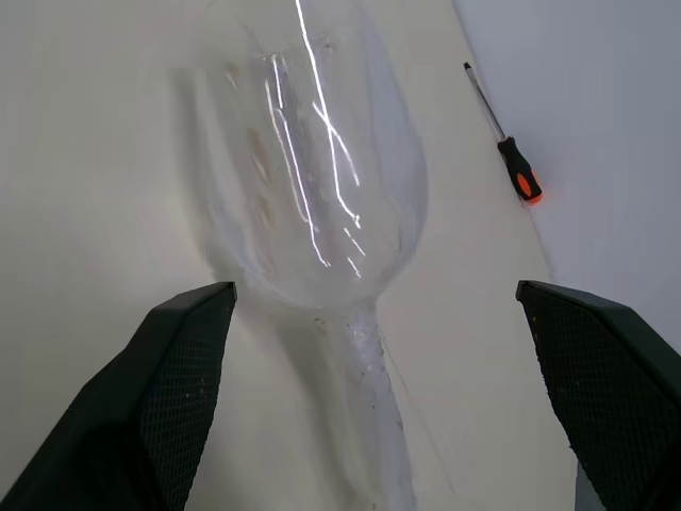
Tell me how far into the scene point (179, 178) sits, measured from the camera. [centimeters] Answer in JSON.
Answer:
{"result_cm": 14}
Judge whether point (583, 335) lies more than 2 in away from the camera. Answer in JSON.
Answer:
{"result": true}
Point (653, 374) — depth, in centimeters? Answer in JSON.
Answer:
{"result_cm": 6}
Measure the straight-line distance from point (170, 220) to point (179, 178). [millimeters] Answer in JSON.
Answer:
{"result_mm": 16}
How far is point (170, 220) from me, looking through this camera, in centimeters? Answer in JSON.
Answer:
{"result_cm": 14}
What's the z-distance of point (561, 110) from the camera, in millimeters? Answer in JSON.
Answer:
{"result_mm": 508}
